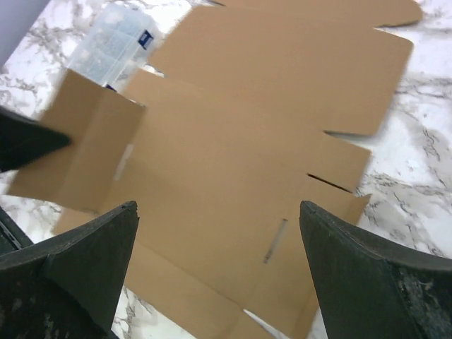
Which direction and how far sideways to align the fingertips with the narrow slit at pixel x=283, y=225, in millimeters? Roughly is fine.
right 76 mm
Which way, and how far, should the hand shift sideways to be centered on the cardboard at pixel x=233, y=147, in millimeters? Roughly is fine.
right 14 mm
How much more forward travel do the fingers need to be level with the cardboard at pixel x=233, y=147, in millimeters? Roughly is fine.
208 mm
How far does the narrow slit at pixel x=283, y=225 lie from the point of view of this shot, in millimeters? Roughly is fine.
351 mm
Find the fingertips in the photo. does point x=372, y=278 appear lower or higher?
lower
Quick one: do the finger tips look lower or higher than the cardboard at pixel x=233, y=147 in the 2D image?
lower
